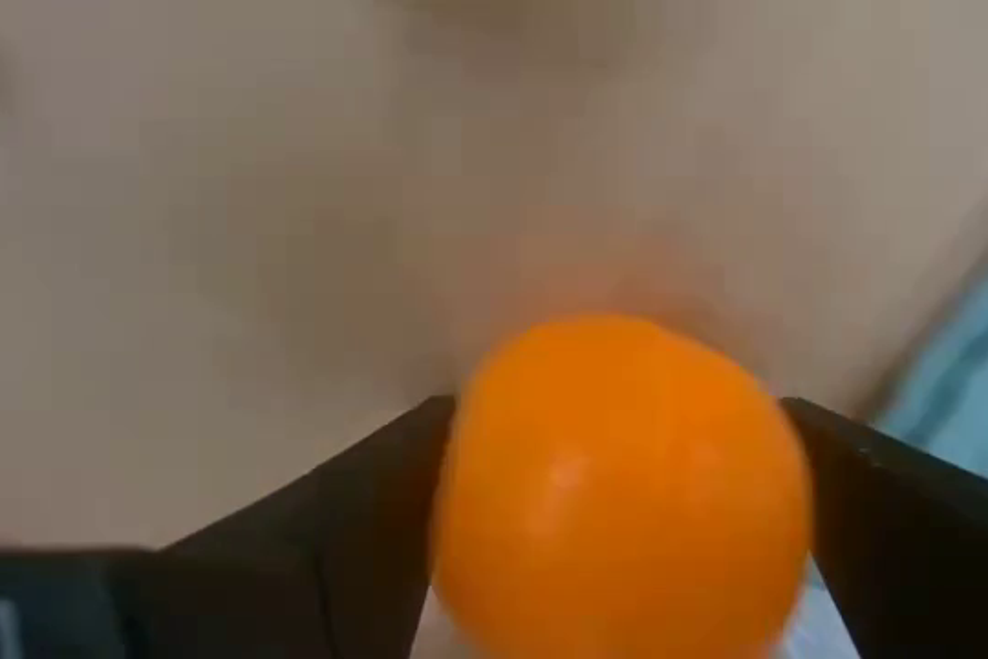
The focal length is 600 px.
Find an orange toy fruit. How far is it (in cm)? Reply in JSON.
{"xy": [619, 550], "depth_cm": 7.5}
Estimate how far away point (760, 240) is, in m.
0.099
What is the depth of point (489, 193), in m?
0.092
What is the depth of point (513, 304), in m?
0.101
